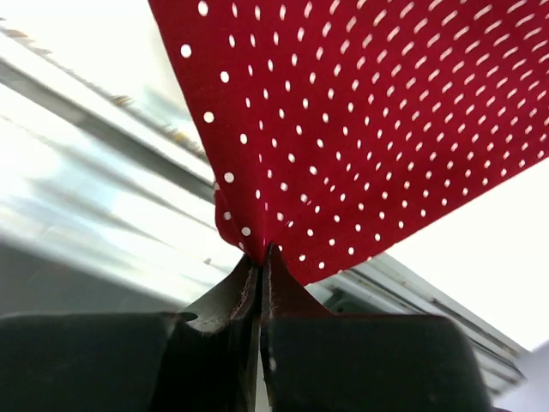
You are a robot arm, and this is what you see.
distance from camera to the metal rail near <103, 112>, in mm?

182 millimetres

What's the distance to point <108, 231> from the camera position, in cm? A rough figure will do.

22 centimetres

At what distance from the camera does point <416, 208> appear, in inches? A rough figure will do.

8 inches

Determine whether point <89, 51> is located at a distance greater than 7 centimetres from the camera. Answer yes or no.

yes

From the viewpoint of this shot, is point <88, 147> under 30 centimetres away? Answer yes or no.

yes

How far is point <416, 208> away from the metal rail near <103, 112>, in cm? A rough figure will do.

18 centimetres

